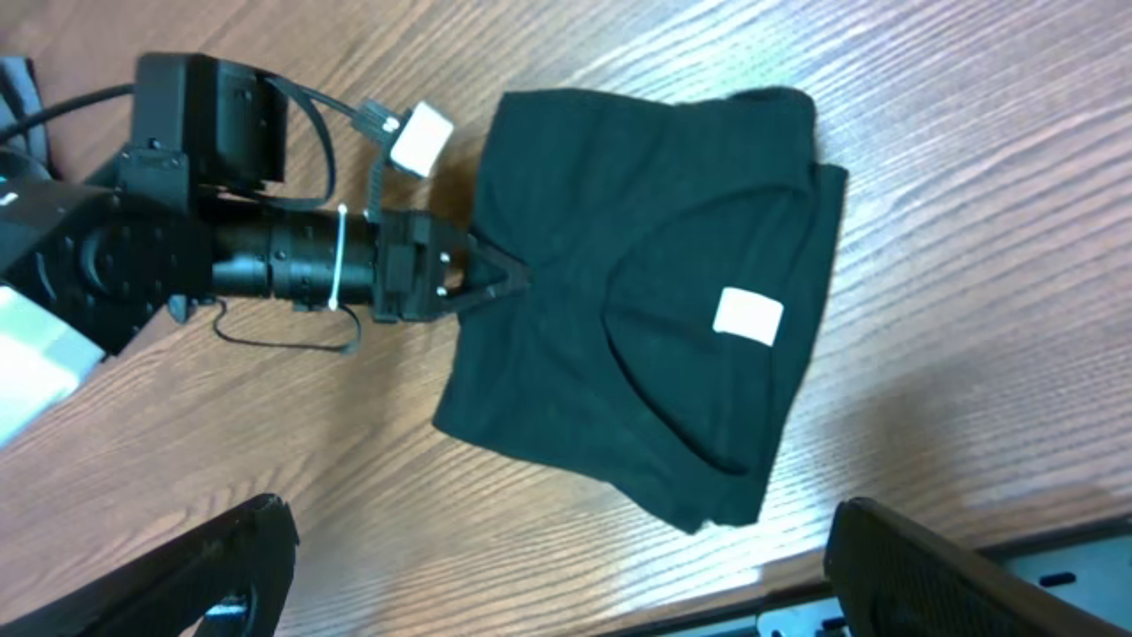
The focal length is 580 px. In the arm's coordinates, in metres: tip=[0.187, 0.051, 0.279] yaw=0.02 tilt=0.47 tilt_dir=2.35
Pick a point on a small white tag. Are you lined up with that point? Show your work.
Small white tag: pixel (749, 315)
Spot straight below the gripper: (711, 334)
Error right in the image ~ 0.022 m
Error up in the image ~ 0.013 m
Image right, in the arm's axes = (cos(yaw), sin(yaw)) = (cos(0.02), sin(0.02)) = (1.000, 0.020)
Image up, in the arm's axes = (-sin(yaw), cos(yaw)) = (-0.020, 1.000)
Move = error right * image right + error up * image up = 0.022 * (1.000, 0.020) + 0.013 * (-0.020, 1.000) = (0.022, 0.013) m
Goal = tip + move = (0.187, 0.051) + (0.022, 0.013) = (0.209, 0.064) m
Distance to move = sqrt(0.022**2 + 0.013**2) = 0.026 m
Lined up (within 0.02 m)? 0.026 >= 0.02, so no
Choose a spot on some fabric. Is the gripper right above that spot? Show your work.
Fabric: pixel (658, 204)
Spot straight below the gripper: (711, 334)
Error right in the image ~ -0.032 m
Error up in the image ~ 0.080 m
Image right, in the arm's axes = (cos(yaw), sin(yaw)) = (cos(0.02), sin(0.02)) = (1.000, 0.020)
Image up, in the arm's axes = (-sin(yaw), cos(yaw)) = (-0.020, 1.000)
Move = error right * image right + error up * image up = -0.032 * (1.000, 0.020) + 0.080 * (-0.020, 1.000) = (-0.034, 0.079) m
Goal = tip + move = (0.187, 0.051) + (-0.034, 0.079) = (0.153, 0.130) m
Distance to move = sqrt((-0.034)**2 + 0.079**2) = 0.086 m
Lined up (within 0.02 m)? 0.086 >= 0.02, so no
